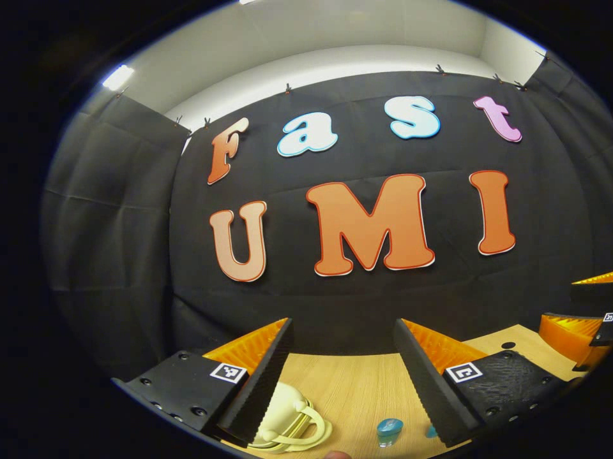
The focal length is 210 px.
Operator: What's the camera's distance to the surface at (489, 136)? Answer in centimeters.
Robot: 46.1cm.
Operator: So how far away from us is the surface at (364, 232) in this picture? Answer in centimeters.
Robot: The surface at (364, 232) sits about 61.5cm away.
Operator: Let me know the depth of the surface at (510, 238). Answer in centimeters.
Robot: It's 42.4cm away.
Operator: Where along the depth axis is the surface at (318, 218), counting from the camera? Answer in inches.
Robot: Depth: 26.4in.
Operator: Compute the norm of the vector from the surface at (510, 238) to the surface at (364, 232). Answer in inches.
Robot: Close to 20.8in.
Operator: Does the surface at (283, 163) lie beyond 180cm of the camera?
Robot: nope
